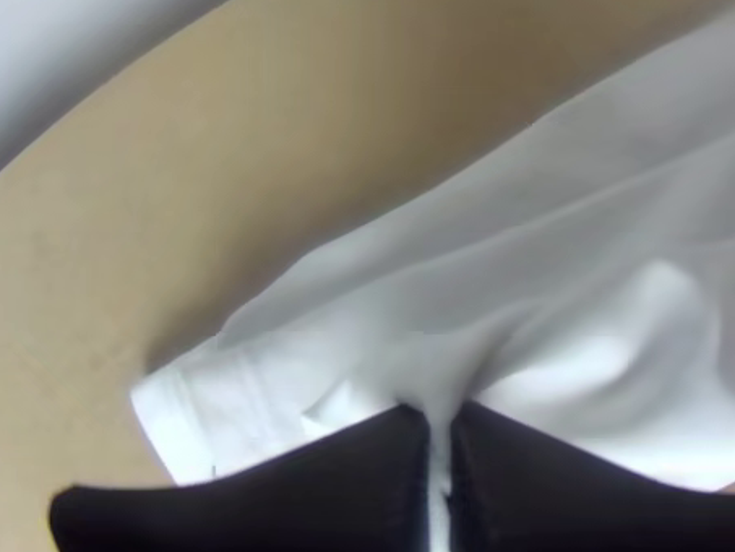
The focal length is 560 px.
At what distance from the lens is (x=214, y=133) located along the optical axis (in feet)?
0.838

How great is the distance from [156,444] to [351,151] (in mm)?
148

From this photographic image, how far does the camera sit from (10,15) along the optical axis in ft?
1.166

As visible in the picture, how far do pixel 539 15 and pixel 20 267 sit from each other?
0.972 ft

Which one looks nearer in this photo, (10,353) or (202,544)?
(202,544)

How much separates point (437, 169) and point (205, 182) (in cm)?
10.5

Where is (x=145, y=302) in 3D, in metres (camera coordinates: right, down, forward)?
(-0.097, 0.012, 0.229)

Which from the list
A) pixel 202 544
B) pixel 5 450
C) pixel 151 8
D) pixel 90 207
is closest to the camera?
pixel 202 544

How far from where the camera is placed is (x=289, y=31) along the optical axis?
0.274 m

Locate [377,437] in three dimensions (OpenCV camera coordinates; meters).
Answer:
(0.001, 0.024, 0.080)

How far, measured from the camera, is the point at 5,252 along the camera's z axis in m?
0.251

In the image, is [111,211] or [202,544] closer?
[202,544]

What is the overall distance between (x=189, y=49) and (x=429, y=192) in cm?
16.4

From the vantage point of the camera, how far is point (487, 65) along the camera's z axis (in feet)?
0.822

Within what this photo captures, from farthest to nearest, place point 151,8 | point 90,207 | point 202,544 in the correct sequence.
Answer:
1. point 151,8
2. point 90,207
3. point 202,544

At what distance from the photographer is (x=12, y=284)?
243mm

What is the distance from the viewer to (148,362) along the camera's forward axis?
220mm

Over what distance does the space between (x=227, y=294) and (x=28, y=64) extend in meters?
0.355

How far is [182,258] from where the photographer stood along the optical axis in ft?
0.769

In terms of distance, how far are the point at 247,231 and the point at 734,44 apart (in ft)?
0.848

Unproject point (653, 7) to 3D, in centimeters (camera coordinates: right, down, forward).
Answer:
(15.4, -15.0, 25.5)

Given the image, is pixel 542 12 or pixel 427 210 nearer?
pixel 427 210

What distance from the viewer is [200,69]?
0.273 meters
